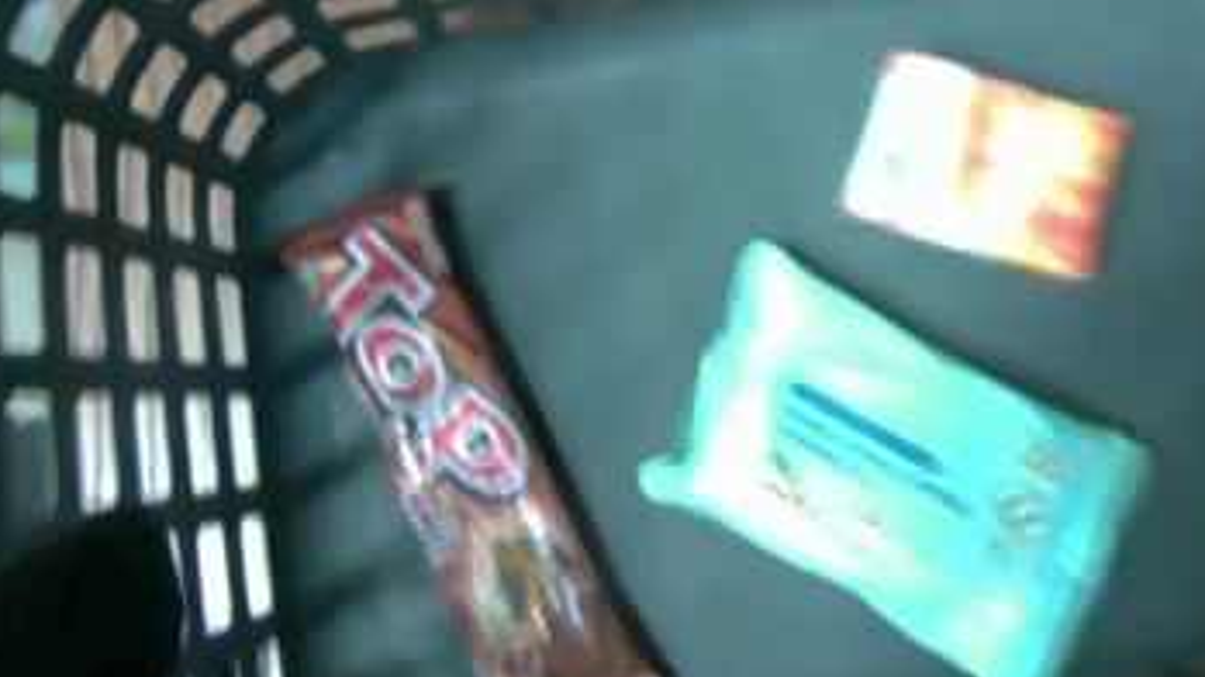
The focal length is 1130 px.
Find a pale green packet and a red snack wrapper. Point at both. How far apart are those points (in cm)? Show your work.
Pale green packet: pixel (875, 457), depth ≈ 32.3 cm
Red snack wrapper: pixel (567, 675), depth ≈ 32.0 cm
Offset across the image ≈ 10.8 cm
Depth offset = 32.3 - 32.0 = 0.3 cm
Total distance = √(offset across the image² + depth offset²) = √(10.8² + 0.3²) = 10.8 cm
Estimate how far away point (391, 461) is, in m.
0.33
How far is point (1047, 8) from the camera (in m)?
0.38
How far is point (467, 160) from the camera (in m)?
0.36
